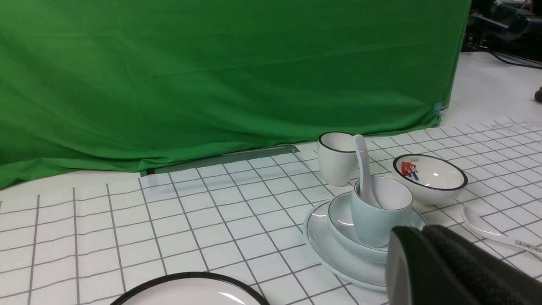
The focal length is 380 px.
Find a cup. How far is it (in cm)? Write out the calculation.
Pixel: (337, 159)
Opposite edges: (336, 132), (339, 186)
Span in the image = sqrt((339 - 336)**2 + (186 - 132)**2) = 54 px
Real span ~ 9.2 cm
Distance = focal length * real span / span in the image = 380 * 9.2 / 54 = 64.7 cm
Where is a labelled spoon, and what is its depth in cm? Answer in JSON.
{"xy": [479, 227], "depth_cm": 56.8}
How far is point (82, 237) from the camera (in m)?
0.496
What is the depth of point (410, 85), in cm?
84.5
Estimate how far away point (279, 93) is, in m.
0.726
